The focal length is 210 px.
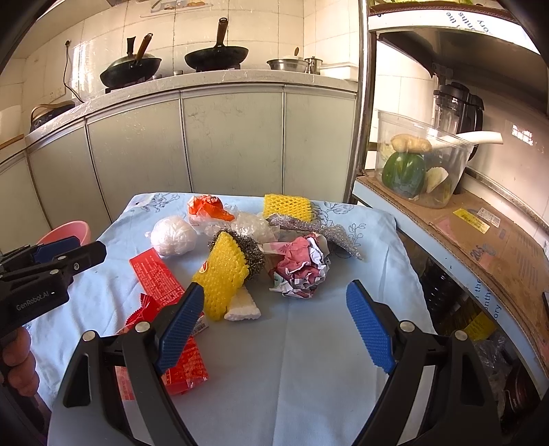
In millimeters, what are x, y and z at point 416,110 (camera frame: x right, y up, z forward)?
(513, 424, 556)

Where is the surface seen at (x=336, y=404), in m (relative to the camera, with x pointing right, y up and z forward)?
(0.052, -0.151, 0.127)

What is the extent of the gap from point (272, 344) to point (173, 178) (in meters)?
0.75

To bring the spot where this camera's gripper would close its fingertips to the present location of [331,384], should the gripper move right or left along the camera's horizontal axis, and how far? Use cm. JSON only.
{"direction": "right", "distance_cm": 4.9}

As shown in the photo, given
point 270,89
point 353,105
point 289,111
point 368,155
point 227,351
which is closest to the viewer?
point 227,351

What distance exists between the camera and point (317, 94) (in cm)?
75.5

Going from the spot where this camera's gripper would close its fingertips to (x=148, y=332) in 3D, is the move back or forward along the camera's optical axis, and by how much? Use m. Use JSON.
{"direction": "back", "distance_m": 0.066}

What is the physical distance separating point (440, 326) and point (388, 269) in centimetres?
49.9

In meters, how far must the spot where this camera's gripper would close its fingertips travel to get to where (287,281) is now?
0.09

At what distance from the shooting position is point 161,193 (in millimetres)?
408

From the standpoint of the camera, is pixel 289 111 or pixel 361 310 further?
pixel 289 111

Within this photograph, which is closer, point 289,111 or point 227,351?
point 227,351

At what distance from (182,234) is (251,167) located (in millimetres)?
646

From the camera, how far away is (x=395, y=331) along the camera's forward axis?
0.07 m

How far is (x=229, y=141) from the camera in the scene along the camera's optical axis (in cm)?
75.1

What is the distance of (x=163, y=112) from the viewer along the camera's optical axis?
594 millimetres

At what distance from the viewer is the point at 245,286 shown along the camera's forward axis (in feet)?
0.79

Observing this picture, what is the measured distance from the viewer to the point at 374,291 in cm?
23.1

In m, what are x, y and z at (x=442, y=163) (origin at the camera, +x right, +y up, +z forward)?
(0.311, 0.118, 0.288)

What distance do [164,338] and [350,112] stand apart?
1052 mm

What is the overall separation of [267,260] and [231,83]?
68.9 centimetres

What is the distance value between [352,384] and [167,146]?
82.8 cm

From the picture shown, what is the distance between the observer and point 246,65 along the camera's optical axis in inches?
40.35

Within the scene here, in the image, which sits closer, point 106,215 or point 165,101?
point 165,101

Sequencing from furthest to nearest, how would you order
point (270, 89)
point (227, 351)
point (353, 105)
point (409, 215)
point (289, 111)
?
1. point (353, 105)
2. point (289, 111)
3. point (270, 89)
4. point (409, 215)
5. point (227, 351)

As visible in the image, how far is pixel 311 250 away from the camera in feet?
0.72

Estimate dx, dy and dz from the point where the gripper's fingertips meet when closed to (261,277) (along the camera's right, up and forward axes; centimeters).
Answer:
(-1.7, -2.5, 12.4)
